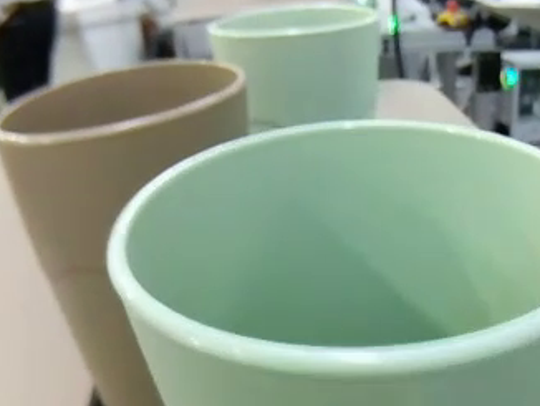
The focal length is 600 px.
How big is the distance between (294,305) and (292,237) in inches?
0.73

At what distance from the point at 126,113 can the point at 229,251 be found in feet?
0.439

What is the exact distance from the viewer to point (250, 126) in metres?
0.294

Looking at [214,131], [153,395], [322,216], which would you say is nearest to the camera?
[322,216]

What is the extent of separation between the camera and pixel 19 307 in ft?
1.273

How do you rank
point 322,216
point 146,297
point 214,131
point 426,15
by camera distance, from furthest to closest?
1. point 426,15
2. point 214,131
3. point 322,216
4. point 146,297

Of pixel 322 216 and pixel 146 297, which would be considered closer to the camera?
pixel 146 297

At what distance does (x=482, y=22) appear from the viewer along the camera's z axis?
77.67 inches

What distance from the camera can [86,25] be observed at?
295.7cm

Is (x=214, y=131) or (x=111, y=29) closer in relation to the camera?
(x=214, y=131)

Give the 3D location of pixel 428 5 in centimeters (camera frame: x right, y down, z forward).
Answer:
(56.0, -73.3, 209.8)

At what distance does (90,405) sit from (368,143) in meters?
0.211

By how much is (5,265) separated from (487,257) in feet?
1.341

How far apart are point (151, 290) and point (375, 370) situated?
0.169 feet

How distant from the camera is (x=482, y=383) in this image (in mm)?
63

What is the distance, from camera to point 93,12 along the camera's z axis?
2.962 m

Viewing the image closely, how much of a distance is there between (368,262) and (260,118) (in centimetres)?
16.0

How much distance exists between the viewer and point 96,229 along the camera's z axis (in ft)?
0.567

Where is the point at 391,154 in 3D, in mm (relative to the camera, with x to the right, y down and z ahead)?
(25, -10, 124)

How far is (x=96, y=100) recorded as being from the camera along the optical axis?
233 millimetres

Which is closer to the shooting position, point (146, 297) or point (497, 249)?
point (146, 297)

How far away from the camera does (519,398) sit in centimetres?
6.6

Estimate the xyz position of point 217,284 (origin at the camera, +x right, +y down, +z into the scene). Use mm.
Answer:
(-11, 16, 121)
